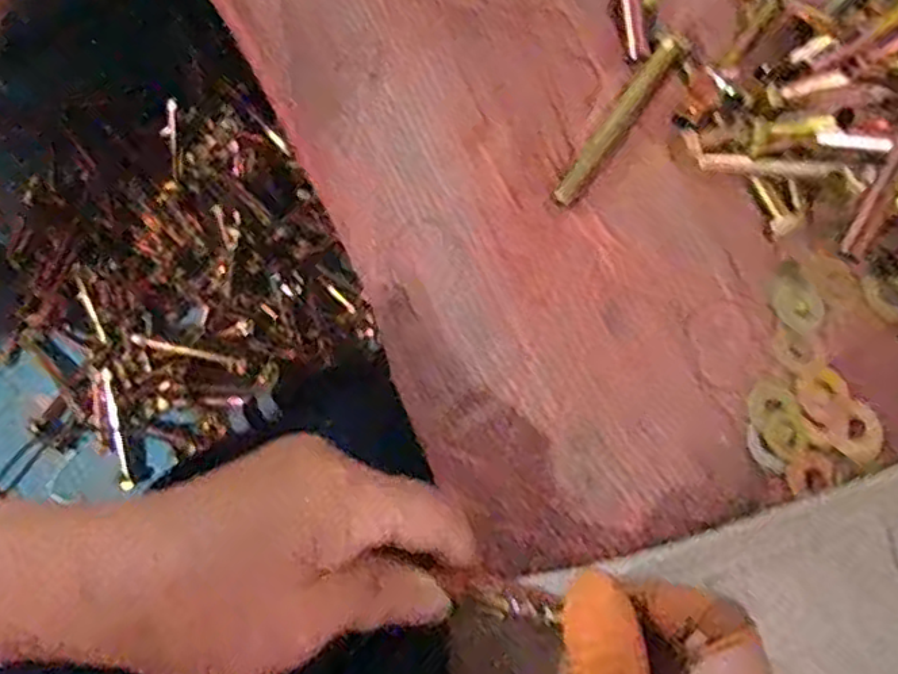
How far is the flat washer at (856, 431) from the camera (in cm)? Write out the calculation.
Edges: (856, 400), (856, 462)
Actual size: about 2.6 cm
Size in pixels = 462 - 400 = 62 px
Focal length: about 780 px
Distance from the camera = focal length * actual size / size in pixels = 780 * 2.6 / 62 = 32.7 cm
